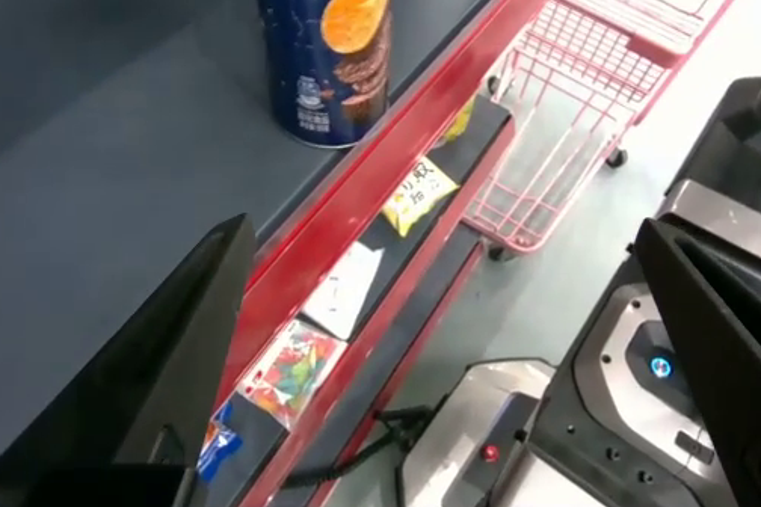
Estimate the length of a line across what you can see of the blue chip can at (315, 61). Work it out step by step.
Actual size ≈ 5.8 cm
Endpoints: (269, 61), (388, 61)
Size in the image = 388 − 269 = 119 px
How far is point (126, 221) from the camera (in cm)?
24.5
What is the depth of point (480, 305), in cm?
132.4
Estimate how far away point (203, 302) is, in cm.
9.4
